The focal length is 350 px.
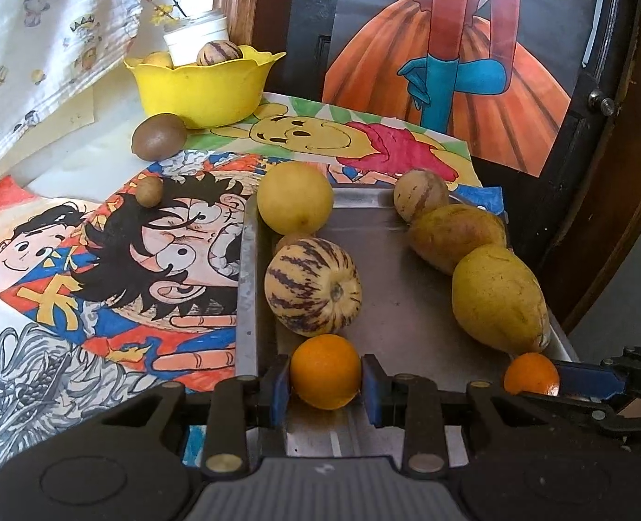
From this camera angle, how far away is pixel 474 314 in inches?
6.83

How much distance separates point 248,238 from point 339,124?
325 mm

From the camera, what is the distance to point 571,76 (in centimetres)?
57.6

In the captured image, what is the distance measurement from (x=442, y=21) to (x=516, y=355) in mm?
722

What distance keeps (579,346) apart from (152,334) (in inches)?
35.06

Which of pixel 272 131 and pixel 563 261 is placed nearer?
pixel 272 131

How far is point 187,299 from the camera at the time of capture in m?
0.197

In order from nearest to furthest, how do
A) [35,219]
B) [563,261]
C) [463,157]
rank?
[35,219]
[463,157]
[563,261]

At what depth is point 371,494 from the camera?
0.162 ft

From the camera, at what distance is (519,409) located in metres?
0.074

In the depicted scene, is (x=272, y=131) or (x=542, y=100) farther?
(x=542, y=100)

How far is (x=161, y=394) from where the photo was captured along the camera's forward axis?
8.6 centimetres

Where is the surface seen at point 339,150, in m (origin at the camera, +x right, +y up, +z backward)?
(0.023, 0.136, -0.408)

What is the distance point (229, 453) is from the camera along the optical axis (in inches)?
2.40

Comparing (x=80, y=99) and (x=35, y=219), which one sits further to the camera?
(x=80, y=99)

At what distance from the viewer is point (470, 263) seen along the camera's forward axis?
181mm

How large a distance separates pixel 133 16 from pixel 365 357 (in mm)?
497

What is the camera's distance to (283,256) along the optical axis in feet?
0.541

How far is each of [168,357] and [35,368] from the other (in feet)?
0.268

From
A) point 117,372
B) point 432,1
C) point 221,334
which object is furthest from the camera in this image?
point 432,1

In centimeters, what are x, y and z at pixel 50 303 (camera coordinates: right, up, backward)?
(-17.2, -2.5, -16.7)

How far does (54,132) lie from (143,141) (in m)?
0.140

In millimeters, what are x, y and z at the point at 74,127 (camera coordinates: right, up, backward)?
(-316, 176, -336)
